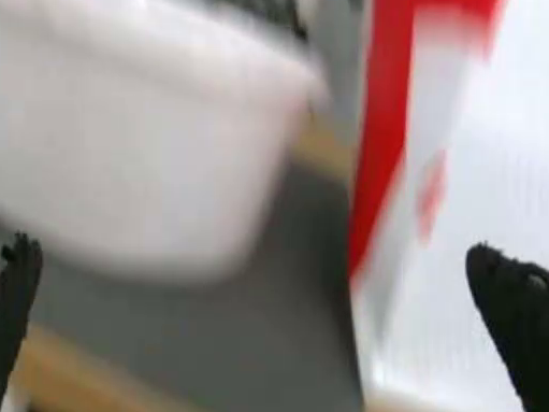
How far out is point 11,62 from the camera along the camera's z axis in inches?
8.91

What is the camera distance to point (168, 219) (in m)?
0.26

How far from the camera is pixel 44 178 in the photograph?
240 mm

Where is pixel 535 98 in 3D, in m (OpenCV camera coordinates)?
(0.097, -0.030, 0.210)

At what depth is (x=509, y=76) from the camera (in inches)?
8.32

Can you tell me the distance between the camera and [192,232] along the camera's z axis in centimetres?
26.9

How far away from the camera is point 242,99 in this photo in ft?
0.80

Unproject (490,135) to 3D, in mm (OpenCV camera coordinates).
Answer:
(83, -20, 215)

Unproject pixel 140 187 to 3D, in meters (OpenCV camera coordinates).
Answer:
(-0.064, -0.007, 0.244)

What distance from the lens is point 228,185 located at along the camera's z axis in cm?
26.7

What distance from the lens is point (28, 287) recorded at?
0.12m

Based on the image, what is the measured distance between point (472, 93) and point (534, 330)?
12.4 cm

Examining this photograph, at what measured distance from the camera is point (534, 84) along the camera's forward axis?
0.686 ft

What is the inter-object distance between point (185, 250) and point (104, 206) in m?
0.05
